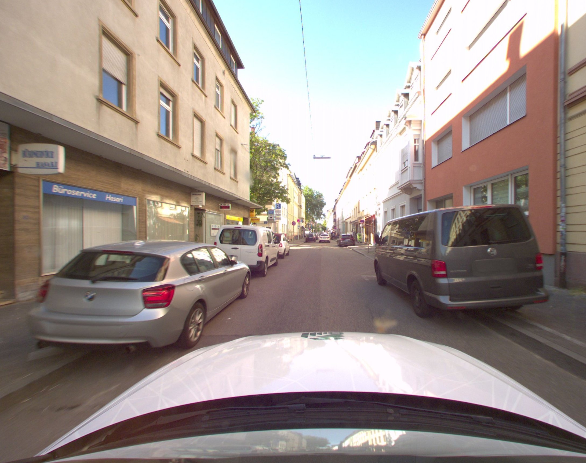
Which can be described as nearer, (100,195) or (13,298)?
(13,298)

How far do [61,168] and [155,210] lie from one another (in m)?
4.82

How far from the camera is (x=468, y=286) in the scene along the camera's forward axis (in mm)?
3778

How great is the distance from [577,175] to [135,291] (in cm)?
863

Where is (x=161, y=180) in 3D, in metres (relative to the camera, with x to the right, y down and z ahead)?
(-4.90, -1.91, 10.45)

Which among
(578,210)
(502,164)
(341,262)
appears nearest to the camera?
(578,210)

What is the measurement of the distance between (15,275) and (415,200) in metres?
17.1

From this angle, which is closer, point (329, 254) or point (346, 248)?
point (329, 254)

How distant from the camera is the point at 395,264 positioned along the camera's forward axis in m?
5.73

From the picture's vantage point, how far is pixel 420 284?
171 inches

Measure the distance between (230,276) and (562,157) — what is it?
796cm

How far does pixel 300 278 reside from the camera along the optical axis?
891 centimetres

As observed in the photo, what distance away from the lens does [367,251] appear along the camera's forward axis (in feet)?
66.7

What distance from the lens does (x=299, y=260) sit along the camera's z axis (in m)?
14.5

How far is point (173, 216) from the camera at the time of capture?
1168 cm

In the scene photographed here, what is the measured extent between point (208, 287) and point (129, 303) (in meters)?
1.20

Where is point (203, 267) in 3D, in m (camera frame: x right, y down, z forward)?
(-1.52, 0.63, 4.72)

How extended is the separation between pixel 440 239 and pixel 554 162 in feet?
15.5

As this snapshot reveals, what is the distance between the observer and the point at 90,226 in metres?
8.11

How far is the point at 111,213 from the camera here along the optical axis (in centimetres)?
881

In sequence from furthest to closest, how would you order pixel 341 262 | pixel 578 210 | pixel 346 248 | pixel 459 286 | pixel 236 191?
pixel 346 248 > pixel 236 191 > pixel 341 262 > pixel 578 210 > pixel 459 286

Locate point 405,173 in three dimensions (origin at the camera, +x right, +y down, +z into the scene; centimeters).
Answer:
(683, -343, 1507)

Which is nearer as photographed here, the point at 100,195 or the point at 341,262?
the point at 100,195
